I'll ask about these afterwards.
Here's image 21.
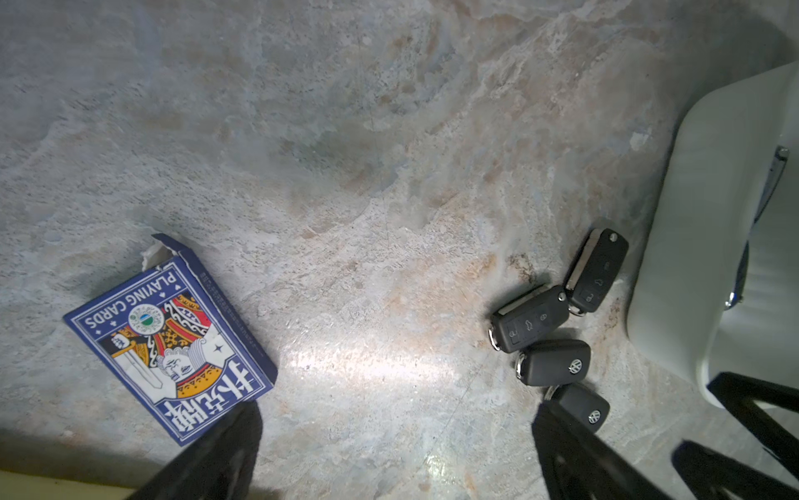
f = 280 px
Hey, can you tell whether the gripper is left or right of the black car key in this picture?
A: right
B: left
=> B: left
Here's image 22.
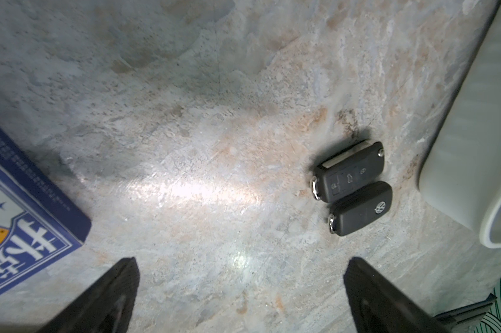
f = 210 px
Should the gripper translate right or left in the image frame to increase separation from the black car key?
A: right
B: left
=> B: left
